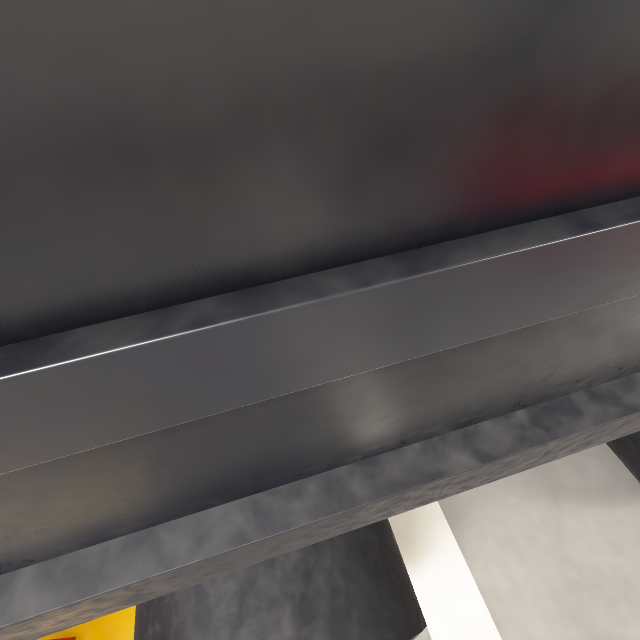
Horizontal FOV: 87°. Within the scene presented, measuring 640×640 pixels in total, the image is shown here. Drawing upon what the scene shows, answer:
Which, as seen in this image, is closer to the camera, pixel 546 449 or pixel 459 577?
pixel 546 449

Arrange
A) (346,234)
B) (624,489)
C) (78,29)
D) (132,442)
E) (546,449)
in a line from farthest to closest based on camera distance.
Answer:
(624,489) → (546,449) → (132,442) → (346,234) → (78,29)

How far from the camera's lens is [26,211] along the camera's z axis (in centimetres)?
11.8

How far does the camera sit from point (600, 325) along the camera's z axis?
0.326 meters

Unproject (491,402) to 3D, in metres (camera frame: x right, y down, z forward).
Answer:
(0.206, 0.099, 0.404)

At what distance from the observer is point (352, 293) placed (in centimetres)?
16.6

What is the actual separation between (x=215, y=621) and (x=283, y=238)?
34.01 inches

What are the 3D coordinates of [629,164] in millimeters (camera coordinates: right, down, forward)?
(167, -84, 181)

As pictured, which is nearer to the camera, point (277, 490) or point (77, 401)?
point (77, 401)

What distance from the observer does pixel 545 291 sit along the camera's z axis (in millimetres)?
214

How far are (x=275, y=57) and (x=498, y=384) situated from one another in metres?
0.367

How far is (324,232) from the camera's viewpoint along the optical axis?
0.159 m

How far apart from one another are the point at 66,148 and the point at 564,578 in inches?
78.28

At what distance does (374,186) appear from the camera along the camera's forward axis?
148mm

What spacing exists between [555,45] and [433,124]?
0.050m

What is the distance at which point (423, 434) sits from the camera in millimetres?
422

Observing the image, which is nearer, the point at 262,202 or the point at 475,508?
the point at 262,202

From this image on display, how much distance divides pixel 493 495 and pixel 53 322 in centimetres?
188.8

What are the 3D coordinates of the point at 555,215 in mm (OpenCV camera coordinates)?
(136, -60, 194)

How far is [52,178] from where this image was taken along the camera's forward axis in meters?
0.113

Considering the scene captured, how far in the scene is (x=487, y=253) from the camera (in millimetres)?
177

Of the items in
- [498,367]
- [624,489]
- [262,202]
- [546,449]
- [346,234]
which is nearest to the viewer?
[262,202]

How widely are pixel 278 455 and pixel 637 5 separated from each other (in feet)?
1.215
